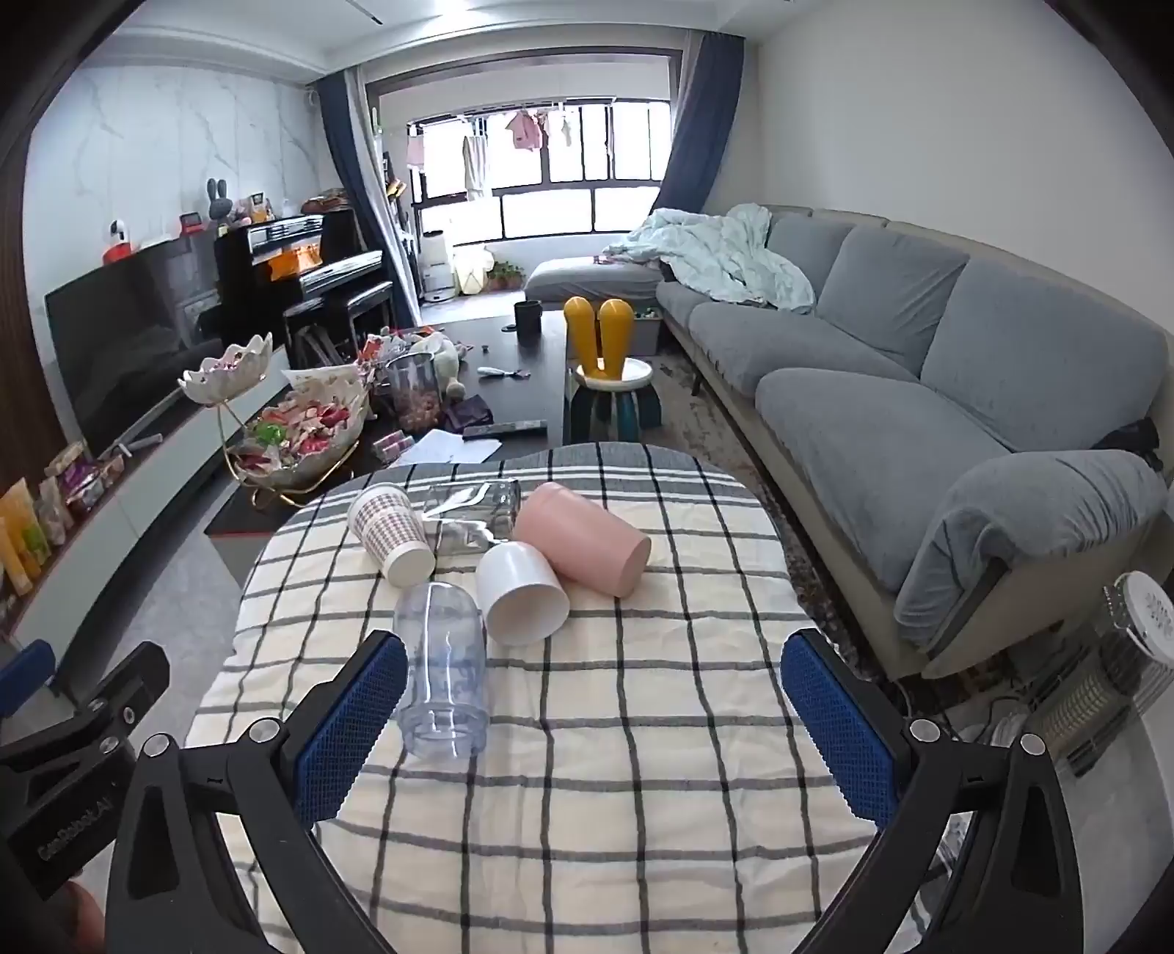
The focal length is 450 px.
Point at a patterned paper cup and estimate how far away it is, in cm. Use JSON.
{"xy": [381, 514], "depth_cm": 40.2}
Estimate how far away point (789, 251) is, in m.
1.896
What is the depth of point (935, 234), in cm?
110.1
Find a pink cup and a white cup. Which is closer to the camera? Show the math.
Pink cup: pixel (585, 541), depth ≈ 37.3 cm
White cup: pixel (523, 604), depth ≈ 33.5 cm
Comparison: 33.5 < 37.3
Closer: white cup
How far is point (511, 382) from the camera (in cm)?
104.1
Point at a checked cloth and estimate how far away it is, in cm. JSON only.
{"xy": [650, 796], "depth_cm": 25.3}
